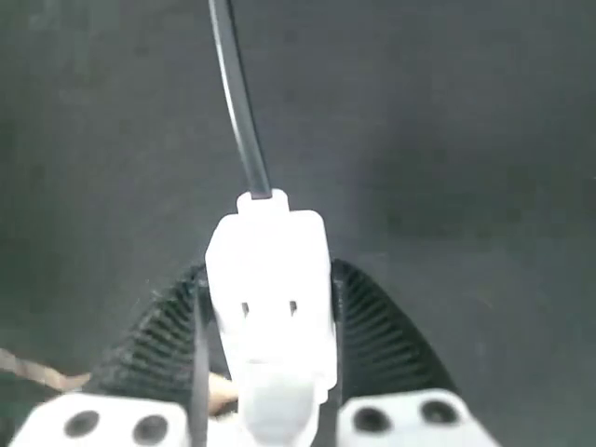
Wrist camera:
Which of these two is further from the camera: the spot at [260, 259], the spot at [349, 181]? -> the spot at [349, 181]
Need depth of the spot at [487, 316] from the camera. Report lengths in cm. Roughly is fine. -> 20 centimeters
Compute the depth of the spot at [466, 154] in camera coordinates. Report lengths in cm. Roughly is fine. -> 17 centimeters
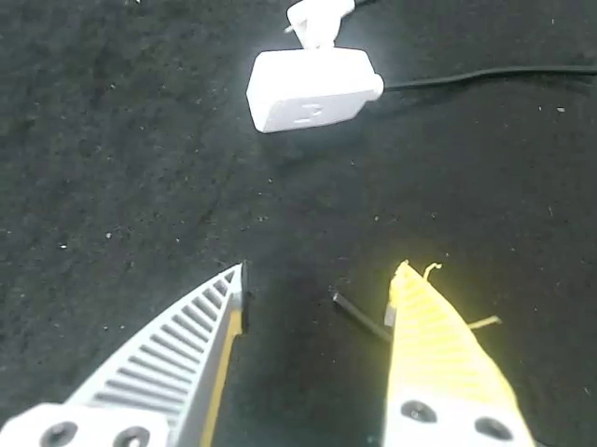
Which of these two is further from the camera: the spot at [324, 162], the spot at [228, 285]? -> the spot at [324, 162]
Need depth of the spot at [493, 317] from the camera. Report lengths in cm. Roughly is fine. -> 19 centimeters
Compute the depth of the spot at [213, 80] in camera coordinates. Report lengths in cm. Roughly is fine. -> 20 centimeters
